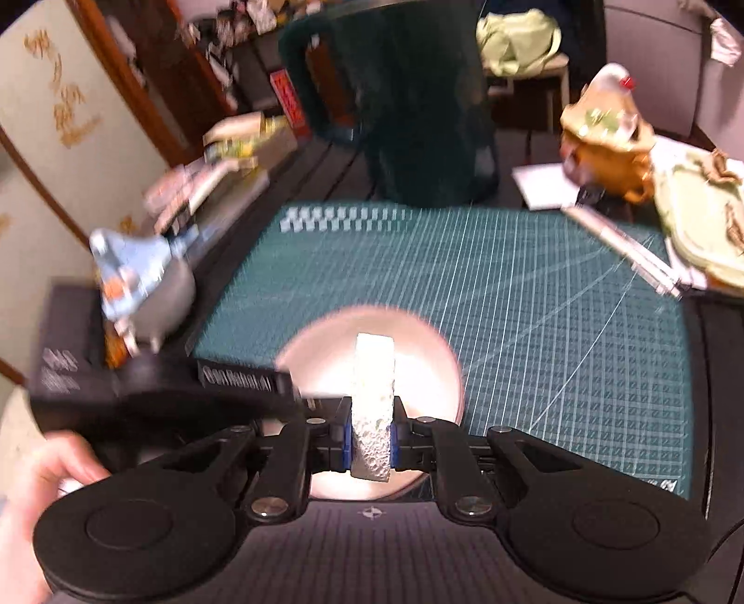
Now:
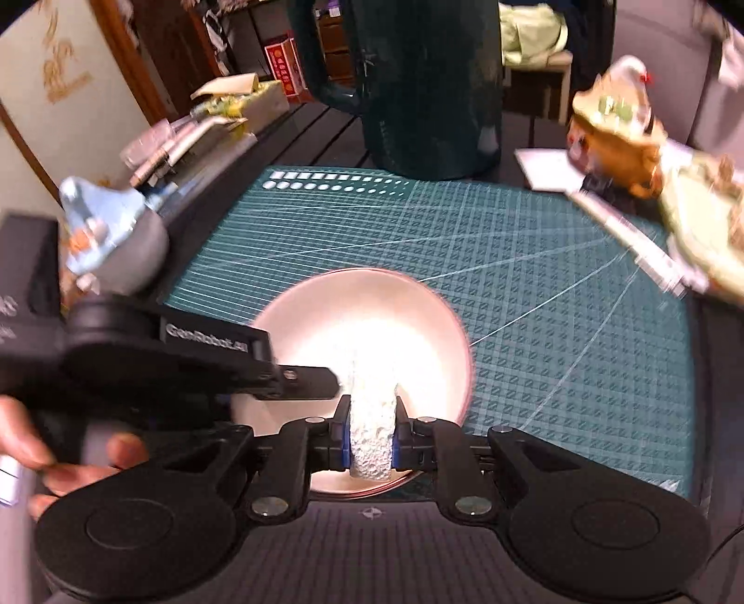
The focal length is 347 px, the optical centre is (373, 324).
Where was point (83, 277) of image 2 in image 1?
[118, 322]
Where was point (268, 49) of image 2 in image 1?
[273, 77]
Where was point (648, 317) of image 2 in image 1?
[644, 324]
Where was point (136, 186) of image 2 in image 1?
[160, 232]
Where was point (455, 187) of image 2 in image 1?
[456, 212]
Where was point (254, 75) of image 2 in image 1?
[261, 114]
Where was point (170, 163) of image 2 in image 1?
[190, 210]
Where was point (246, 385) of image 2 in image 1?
[273, 414]
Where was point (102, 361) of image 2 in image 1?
[155, 403]
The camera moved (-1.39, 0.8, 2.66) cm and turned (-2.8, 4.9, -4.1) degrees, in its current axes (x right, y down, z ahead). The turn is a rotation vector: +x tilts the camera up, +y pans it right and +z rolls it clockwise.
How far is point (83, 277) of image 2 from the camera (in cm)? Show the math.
In image 1: (118, 322)
Lens distortion: too large to triangulate
Depth ≈ 23.5 cm
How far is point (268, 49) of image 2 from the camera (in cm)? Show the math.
In image 1: (273, 77)
Lens distortion: too large to triangulate
Depth ≈ 149.8 cm
